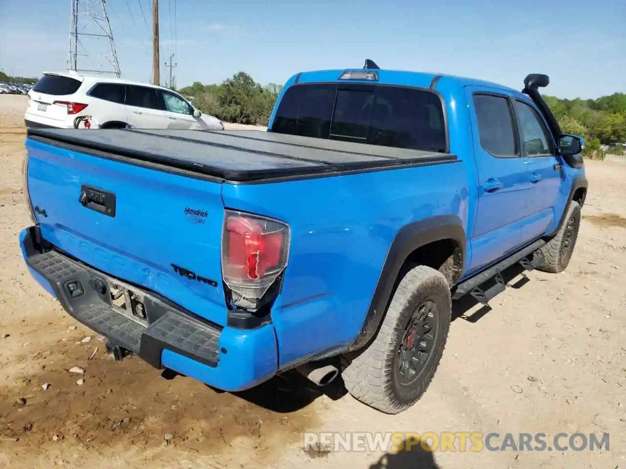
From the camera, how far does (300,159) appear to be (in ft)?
7.98

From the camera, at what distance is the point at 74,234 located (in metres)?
2.72

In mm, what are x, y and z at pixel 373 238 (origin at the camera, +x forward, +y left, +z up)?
(2336, -294, -18)

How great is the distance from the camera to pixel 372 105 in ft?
12.4

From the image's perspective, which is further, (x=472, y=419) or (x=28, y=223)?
(x=28, y=223)

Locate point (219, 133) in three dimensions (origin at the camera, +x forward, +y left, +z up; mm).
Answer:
(3818, 742, 804)

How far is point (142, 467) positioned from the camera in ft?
7.96

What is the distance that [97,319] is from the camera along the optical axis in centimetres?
251

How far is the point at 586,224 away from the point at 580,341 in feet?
17.8

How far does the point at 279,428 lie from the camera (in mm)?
2809

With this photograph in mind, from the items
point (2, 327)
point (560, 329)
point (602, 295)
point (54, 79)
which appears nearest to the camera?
point (2, 327)

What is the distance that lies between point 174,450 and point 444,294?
186 cm

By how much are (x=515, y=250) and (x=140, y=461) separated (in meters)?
3.64

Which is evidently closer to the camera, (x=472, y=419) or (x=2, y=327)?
(x=472, y=419)

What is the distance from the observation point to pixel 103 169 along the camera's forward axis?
2346mm

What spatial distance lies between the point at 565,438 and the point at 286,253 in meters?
2.26

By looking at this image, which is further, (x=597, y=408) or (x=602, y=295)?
(x=602, y=295)

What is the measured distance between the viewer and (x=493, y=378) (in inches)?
139

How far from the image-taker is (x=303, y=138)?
155 inches

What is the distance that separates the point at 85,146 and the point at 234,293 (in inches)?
50.3

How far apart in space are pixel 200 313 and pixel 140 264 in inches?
17.9

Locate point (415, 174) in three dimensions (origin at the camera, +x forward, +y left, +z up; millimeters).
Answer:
(2650, -566, 334)

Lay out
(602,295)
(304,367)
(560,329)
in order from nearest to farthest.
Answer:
(304,367) < (560,329) < (602,295)
